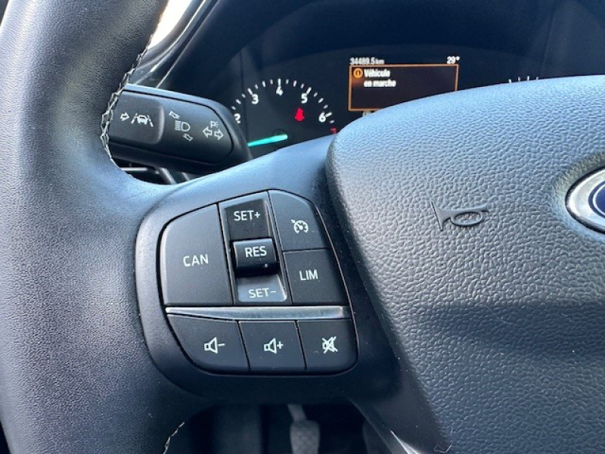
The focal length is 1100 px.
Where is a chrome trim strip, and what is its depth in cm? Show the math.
Position in the image: (265, 313)
Opposite edges: (165, 312), (350, 313)
Size in the image = √((350 − 165)² + (313 − 312)²) = 185 px
Actual size ≈ 5.1 cm
Depth = focal length × actual size / size in the image = 1100 × 5.1 / 185 = 30.3 cm
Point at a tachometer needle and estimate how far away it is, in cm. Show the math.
Position in the image: (268, 140)
Opposite edges: (248, 144), (287, 136)
Size in the image = √((287 − 248)² + (144 − 136)²) = 40 px
Actual size ≈ 2.3 cm
Depth = focal length × actual size / size in the image = 1100 × 2.3 / 40 = 63.2 cm
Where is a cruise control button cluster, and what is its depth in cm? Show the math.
Position in the image: (252, 278)
Opposite edges: (177, 218), (348, 368)
Size in the image = √((348 − 177)² + (368 − 218)²) = 227 px
Actual size ≈ 6.4 cm
Depth = focal length × actual size / size in the image = 1100 × 6.4 / 227 = 31.0 cm
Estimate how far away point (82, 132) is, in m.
0.32
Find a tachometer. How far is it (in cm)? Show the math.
Position in the image: (282, 114)
Opposite edges: (233, 114), (333, 114)
Size in the image = 333 − 233 = 100 px
Actual size ≈ 5.7 cm
Depth = focal length × actual size / size in the image = 1100 × 5.7 / 100 = 62.7 cm
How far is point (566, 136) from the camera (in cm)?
30.5
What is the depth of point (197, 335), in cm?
30.2
